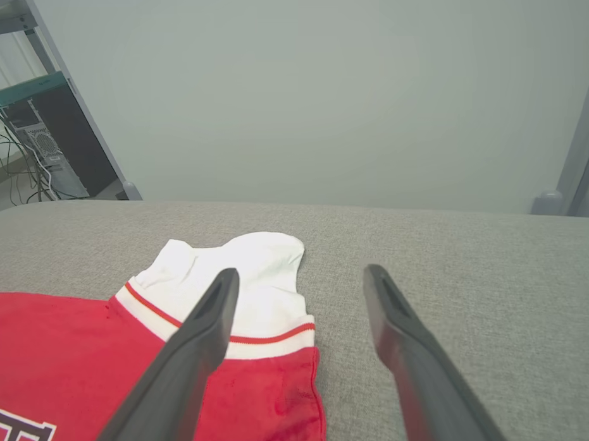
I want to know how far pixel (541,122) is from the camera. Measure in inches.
Approximately 16.8in
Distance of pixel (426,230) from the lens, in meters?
Approximately 0.283m
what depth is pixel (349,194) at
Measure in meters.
Approximately 0.601m
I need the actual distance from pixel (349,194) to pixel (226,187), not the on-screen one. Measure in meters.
Approximately 0.273m
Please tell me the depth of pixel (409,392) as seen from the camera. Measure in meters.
Approximately 0.067m
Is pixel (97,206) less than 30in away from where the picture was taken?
Yes
